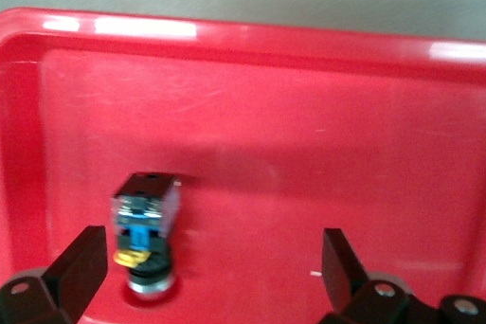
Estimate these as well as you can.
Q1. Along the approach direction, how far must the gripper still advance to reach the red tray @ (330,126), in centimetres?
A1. 6.1cm

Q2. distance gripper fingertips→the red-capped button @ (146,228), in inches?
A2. 2.3in

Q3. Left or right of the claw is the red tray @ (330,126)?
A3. right

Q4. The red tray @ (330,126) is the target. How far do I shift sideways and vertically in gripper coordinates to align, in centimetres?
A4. right 6.5cm / up 4.8cm

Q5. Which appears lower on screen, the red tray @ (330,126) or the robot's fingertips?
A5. the robot's fingertips

